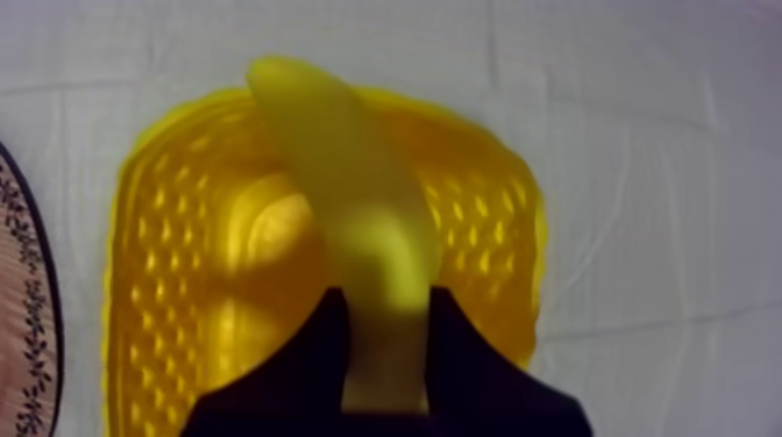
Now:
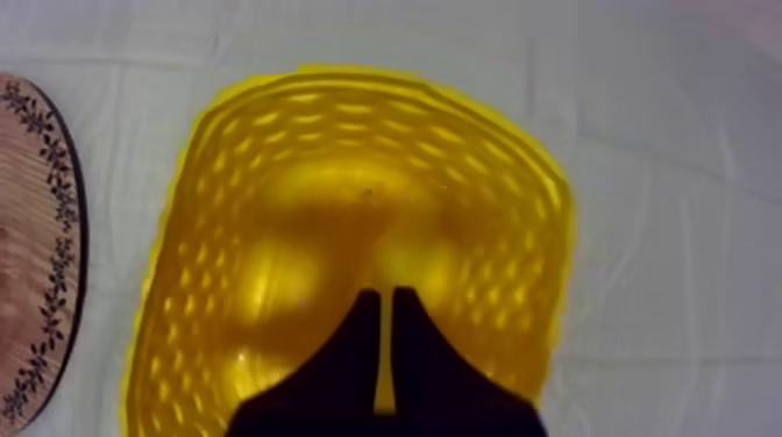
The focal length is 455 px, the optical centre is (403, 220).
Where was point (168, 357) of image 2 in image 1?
[146, 398]
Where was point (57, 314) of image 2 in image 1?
[41, 356]
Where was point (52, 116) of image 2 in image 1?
[2, 158]
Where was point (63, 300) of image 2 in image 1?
[43, 342]
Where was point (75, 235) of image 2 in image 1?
[42, 276]
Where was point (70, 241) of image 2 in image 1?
[38, 282]
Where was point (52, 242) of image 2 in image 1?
[21, 285]
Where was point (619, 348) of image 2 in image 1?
[605, 318]
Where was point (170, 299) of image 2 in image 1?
[136, 345]
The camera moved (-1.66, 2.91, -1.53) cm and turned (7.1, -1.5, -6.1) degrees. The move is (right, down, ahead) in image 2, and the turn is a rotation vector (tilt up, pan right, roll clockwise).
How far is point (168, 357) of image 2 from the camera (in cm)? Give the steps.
Same point in image 1: (146, 398)
Lens distortion: too large to triangulate
Estimated depth: about 18.8 cm
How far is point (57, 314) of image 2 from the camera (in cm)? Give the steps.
Same point in image 1: (41, 356)
Lens distortion: too large to triangulate
Estimated depth: about 22.9 cm
